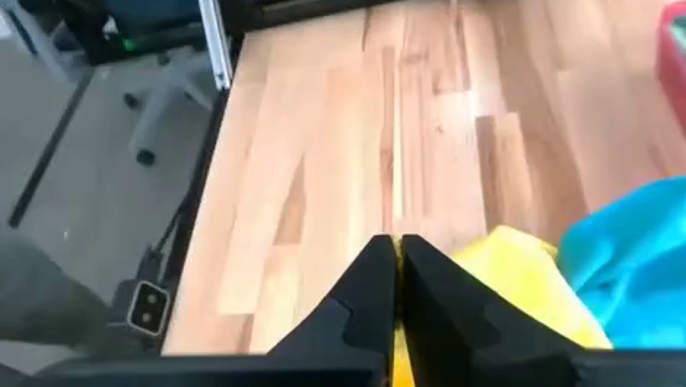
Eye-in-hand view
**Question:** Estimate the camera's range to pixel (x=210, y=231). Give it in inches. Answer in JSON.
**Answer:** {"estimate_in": 20.6}

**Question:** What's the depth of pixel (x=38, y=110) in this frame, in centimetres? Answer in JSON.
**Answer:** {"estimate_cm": 230.8}

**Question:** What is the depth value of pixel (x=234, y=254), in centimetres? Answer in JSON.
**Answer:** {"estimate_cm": 49.8}

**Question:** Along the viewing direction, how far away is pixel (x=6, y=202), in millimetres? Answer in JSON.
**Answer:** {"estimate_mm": 2013}

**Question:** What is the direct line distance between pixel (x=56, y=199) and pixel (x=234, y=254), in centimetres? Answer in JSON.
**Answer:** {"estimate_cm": 176.8}

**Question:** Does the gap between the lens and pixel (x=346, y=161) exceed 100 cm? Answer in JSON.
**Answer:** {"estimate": false}

